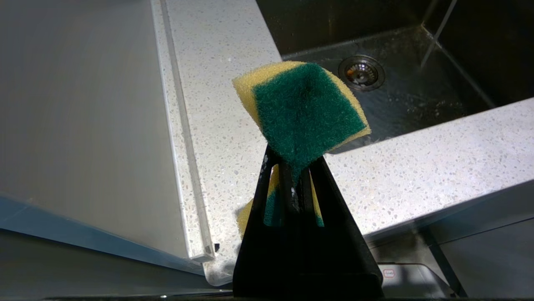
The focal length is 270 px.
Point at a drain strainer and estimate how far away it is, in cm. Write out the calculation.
Pixel: (360, 70)
Endpoints: (338, 72), (384, 72)
Apparent size = 384 - 338 = 46 px
True size ≈ 11.6 cm
Depth = focal length * true size / apparent size = 270 * 11.6 / 46 = 68.1 cm
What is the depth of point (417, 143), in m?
0.295
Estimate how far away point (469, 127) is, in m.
0.302
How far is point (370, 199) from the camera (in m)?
0.269
